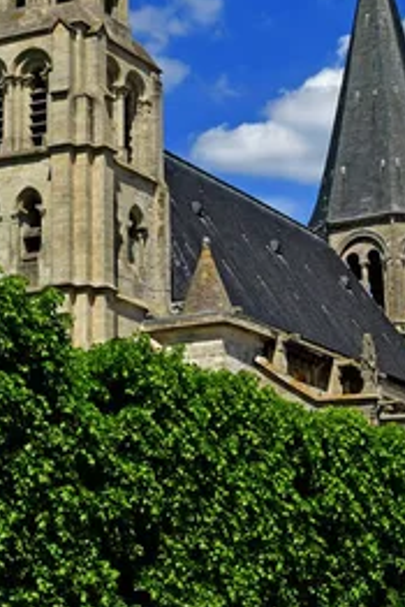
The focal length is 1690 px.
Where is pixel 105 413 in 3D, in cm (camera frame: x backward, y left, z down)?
(-2874, 165, 186)

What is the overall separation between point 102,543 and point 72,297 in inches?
978

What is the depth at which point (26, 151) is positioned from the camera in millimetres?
53419

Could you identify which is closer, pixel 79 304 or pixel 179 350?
pixel 179 350

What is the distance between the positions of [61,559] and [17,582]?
0.81 metres

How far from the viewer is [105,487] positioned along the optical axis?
26413 millimetres

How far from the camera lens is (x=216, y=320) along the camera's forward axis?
52510 mm

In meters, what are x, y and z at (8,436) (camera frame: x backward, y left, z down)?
(-24.42, 2.80, 1.92)

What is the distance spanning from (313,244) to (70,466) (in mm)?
51479

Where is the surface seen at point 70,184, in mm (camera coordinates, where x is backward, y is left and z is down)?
(-51942, 4063, -3672)

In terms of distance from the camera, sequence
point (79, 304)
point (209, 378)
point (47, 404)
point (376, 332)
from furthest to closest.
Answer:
point (376, 332), point (79, 304), point (209, 378), point (47, 404)

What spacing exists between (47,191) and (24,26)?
18.8ft

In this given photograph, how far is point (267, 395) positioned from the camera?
105 feet

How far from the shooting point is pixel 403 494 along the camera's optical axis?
3420cm

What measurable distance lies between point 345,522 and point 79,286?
20455 mm

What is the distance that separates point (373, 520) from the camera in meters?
32.8

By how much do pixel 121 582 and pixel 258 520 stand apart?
128 inches

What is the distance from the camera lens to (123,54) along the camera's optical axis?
181ft

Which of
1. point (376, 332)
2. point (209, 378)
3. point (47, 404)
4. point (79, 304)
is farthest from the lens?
point (376, 332)

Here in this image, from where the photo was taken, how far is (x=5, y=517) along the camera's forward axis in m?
23.5

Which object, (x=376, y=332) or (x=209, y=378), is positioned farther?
(x=376, y=332)

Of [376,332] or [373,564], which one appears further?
[376,332]

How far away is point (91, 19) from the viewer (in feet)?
176
